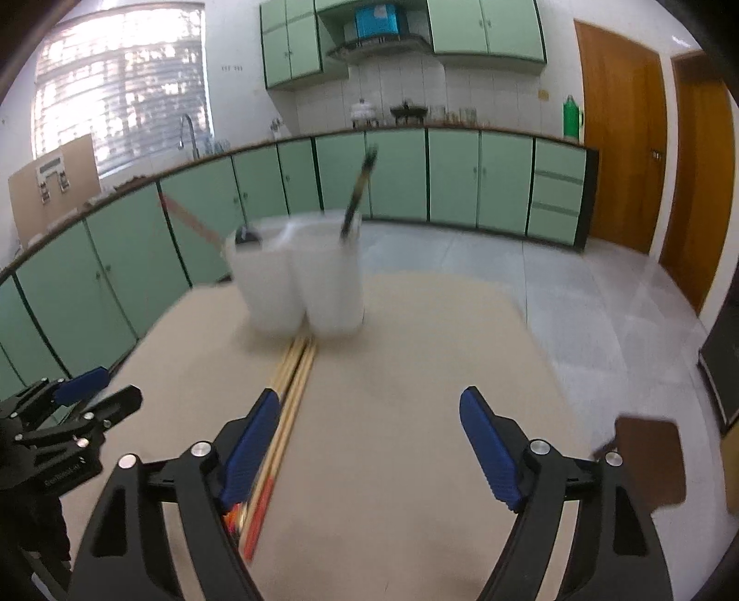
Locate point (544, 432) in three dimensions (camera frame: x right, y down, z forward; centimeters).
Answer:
(15.4, 10.3, 20.0)

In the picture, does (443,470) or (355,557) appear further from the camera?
(443,470)

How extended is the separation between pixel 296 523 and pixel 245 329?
10.30 inches

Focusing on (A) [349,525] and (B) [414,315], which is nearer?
(A) [349,525]

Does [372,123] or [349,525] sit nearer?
[349,525]

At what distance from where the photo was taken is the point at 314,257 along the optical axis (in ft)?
0.868

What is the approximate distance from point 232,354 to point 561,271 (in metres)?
1.752

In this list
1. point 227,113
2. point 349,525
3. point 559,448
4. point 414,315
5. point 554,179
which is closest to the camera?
point 349,525

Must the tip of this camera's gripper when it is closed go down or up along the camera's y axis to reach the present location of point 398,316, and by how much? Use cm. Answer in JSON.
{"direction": "up", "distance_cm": 3.4}

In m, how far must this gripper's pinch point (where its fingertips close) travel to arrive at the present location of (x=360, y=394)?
0.136

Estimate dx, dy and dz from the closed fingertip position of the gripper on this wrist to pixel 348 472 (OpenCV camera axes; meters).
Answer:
(-0.017, 0.086, 0.067)

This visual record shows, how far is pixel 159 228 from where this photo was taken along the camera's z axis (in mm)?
1097

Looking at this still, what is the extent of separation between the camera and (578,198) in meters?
1.388

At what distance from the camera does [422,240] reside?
6.087ft

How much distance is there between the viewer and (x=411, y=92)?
188.8 centimetres

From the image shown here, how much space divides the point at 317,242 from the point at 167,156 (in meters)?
2.055

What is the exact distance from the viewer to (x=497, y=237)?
1.847 m

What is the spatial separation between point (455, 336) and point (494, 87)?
242.3 cm

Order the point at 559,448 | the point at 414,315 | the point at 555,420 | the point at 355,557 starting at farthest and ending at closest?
the point at 414,315 > the point at 555,420 > the point at 559,448 > the point at 355,557

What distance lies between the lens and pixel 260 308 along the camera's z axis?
1.031ft

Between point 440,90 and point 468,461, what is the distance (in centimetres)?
259.7

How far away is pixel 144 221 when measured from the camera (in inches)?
39.74

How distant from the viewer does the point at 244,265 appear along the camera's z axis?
0.888 feet

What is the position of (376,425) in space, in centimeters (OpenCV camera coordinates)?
(0.6, 9.4, 23.2)

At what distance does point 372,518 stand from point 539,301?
1.336 metres

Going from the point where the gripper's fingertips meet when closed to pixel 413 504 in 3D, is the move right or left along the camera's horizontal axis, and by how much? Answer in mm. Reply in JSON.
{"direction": "right", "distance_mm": 31}

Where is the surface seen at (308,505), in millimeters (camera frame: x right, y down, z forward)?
(-46, 142, 175)
